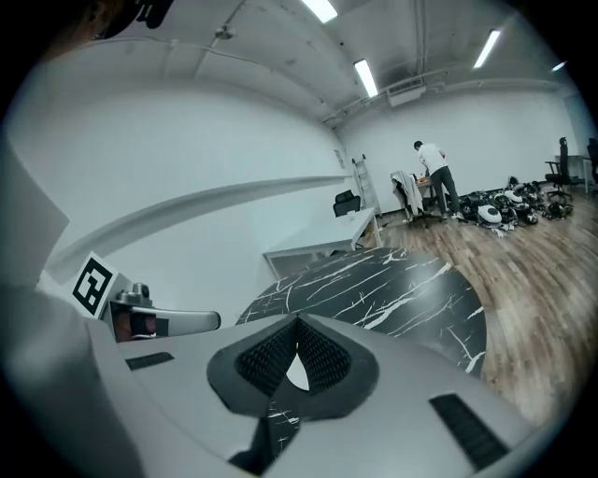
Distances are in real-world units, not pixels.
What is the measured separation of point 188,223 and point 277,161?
131.9cm

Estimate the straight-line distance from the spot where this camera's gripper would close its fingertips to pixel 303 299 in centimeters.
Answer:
43.4

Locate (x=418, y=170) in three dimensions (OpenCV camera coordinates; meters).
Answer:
(3.084, -1.861, 2.804)

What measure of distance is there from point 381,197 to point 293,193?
10.102ft

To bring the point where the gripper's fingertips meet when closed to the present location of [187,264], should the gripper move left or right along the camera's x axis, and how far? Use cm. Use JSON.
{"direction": "left", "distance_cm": 87.6}

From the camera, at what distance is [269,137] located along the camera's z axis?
1655 mm

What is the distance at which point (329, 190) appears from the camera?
2.786 m

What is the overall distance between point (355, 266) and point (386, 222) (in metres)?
3.313

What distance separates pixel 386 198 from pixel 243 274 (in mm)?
4158

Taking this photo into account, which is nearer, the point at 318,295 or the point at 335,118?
the point at 318,295

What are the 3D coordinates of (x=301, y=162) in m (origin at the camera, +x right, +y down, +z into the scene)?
(0.026, -1.261, 2.086)

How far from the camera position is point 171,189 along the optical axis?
0.826 meters

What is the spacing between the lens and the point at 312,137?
2516 mm

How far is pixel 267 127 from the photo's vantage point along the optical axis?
1.650m

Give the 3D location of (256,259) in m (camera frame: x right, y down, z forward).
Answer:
(-0.449, 0.182, 1.427)

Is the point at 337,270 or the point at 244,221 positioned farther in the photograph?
the point at 244,221

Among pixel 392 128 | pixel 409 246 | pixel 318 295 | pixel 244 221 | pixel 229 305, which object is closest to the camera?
pixel 318 295

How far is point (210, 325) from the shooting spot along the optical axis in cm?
13.6

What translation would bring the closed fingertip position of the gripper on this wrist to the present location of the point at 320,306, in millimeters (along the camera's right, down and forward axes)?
(73, 160, 329)

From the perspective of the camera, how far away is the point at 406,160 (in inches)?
113.52

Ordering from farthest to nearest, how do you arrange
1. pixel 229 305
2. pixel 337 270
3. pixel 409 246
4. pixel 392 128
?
pixel 392 128 → pixel 409 246 → pixel 229 305 → pixel 337 270

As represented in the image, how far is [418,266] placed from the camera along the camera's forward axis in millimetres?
395

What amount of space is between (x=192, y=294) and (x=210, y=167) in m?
1.106

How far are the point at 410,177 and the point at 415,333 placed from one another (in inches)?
102.13

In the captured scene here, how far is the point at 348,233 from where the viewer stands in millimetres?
956

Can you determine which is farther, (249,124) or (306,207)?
(306,207)

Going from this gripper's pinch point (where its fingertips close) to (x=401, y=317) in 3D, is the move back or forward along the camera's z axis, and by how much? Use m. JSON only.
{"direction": "forward", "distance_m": 0.160}
